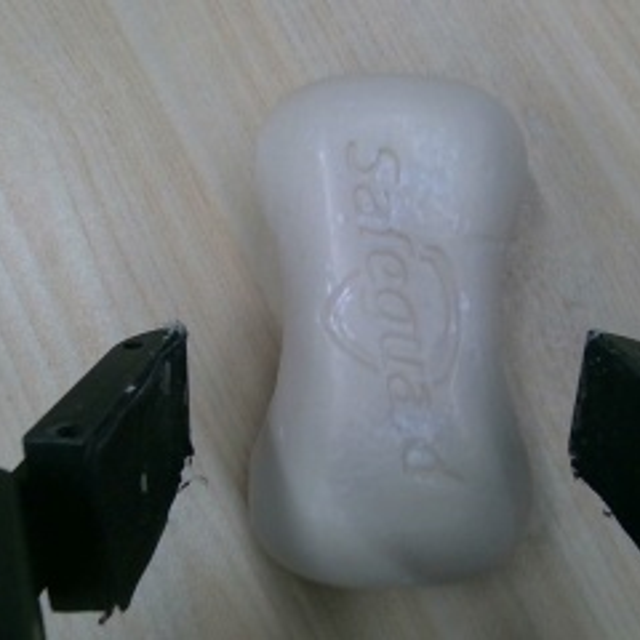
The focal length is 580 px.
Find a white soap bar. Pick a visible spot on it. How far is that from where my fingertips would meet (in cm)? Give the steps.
Where the fingertips would meet: at (369, 364), depth ≈ 11.2 cm
White soap bar: at (396, 332), depth ≈ 9.4 cm
Forward = object depth − fingertip depth = 9.4 − 11.2 = -1.8 cm
Right of the fingertips ≈ 0.3 cm
Down from the fingertips ≈ -0.7 cm
Total distance = √(forward² + right² + down²) = √((-1.8)² + 0.3² + (-0.7)²) = 2.0 cm
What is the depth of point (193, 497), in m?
0.122
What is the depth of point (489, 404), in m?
0.095
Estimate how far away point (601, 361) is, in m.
0.089
